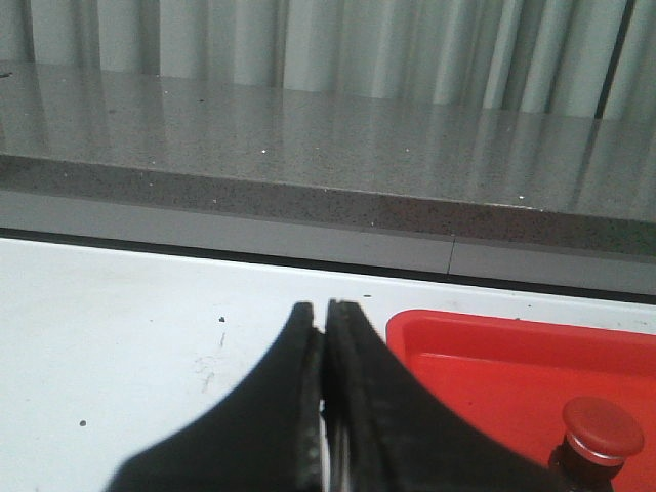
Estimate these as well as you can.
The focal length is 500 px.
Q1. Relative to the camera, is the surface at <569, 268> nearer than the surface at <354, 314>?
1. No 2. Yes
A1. 1

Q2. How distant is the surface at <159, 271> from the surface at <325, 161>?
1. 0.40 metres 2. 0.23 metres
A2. 2

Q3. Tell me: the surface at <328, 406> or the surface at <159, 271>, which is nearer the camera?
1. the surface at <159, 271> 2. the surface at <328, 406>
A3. 2

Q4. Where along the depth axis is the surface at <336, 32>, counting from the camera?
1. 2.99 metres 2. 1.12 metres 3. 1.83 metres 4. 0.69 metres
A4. 2

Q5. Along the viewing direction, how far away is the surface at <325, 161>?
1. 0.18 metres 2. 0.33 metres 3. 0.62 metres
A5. 3

